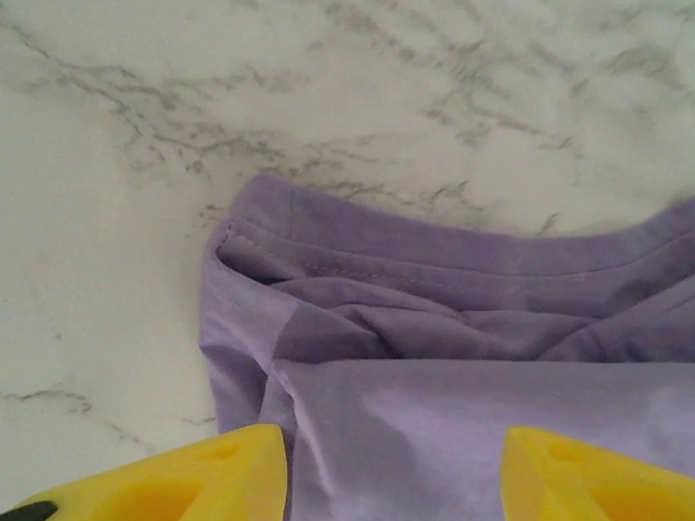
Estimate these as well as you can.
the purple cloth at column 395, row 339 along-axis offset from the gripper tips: 0.057 m.
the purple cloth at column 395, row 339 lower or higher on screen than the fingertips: Higher.
